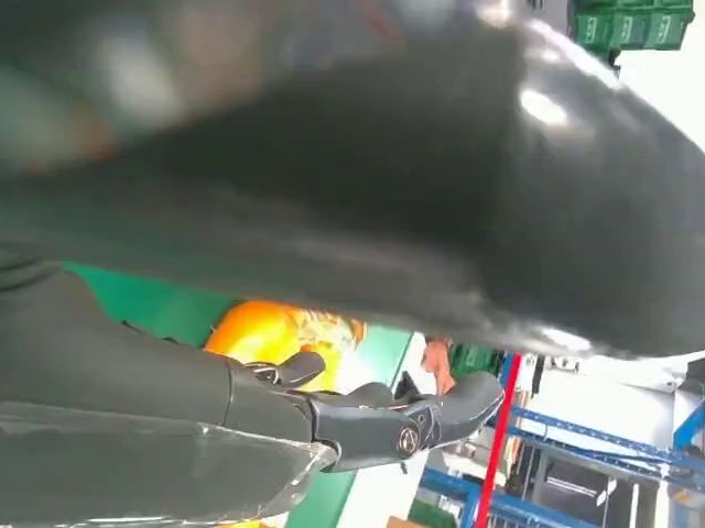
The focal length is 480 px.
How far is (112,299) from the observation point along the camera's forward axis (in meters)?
0.338

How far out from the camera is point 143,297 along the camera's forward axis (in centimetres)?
36.1

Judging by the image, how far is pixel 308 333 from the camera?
0.540 m

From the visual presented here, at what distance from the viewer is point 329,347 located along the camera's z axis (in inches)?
21.78
